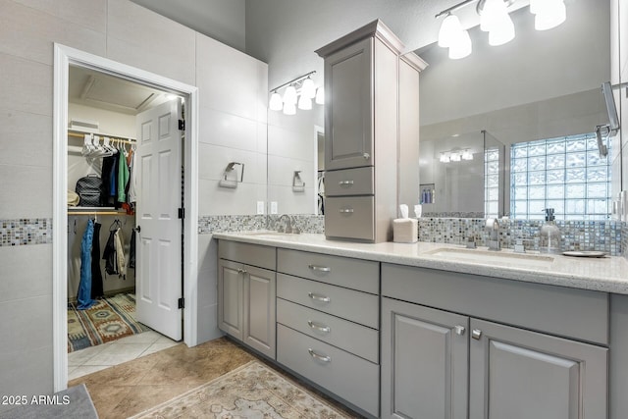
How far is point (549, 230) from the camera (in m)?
1.38
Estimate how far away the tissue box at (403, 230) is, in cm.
175.0
